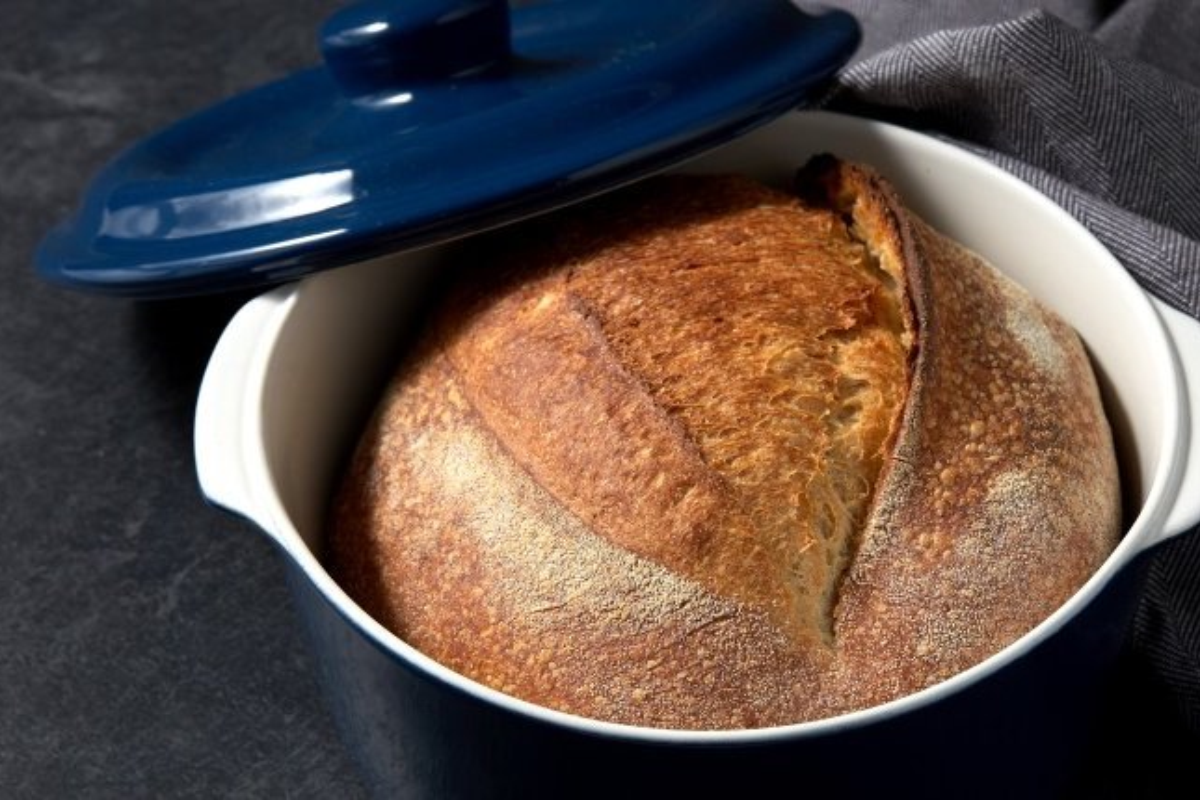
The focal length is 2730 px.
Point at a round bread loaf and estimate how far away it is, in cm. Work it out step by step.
Position in the image: (726, 458)
Endpoints: (341, 492), (1106, 425)
Span in pixels = sqrt((1106 - 341)^2 + (492 - 425)^2) = 768 px
Actual span: about 19.4 cm
Depth = focal length * actual span / span in pixels = 2730 * 19.4 / 768 = 69.0 cm
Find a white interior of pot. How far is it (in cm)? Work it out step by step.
Position in the image: (927, 175)
Endpoints: (265, 399), (1150, 309)
Span in pixels = sqrt((1150 - 265)^2 + (399 - 309)^2) = 890 px
Actual span: about 24.7 cm
Depth = focal length * actual span / span in pixels = 2730 * 24.7 / 890 = 75.8 cm
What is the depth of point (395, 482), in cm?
71.1
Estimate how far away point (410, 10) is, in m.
0.705
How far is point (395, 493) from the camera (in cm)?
70.9
